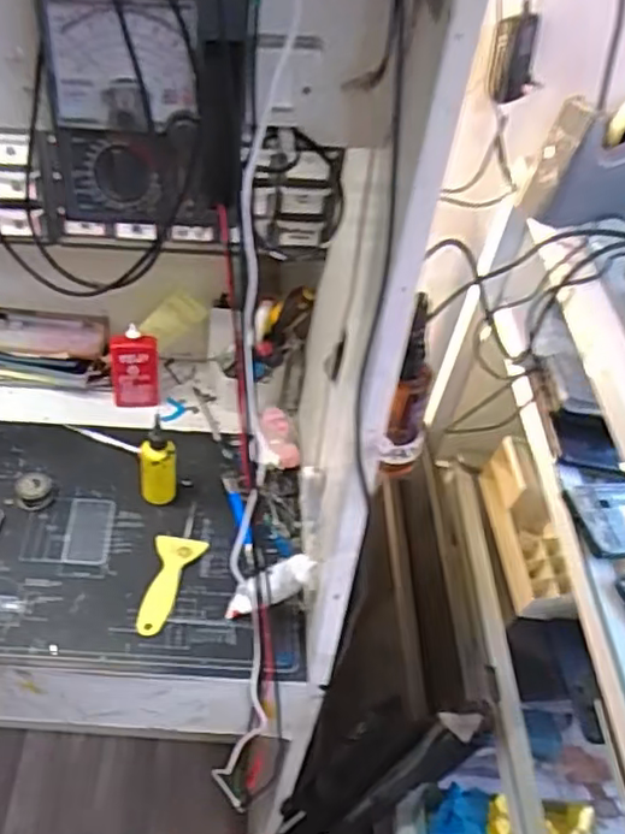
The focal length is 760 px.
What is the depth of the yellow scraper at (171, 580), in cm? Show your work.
Opposite edges: (179, 537), (155, 636)
Physical size ≈ 10.8 cm
Size in the image = √((179 − 155)² + (636 − 537)²) = 102 px
Depth = focal length × physical size ÷ size in the image = 760 × 10.8 ÷ 102 = 80.5 cm
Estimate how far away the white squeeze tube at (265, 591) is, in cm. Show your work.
Opposite edges: (225, 613), (315, 563)
Physical size ≈ 10.0 cm
Size in the image = √((315 − 225)² + (613 − 563)²) = 103 px
Depth = focal length × physical size ÷ size in the image = 760 × 10.0 ÷ 103 = 73.8 cm
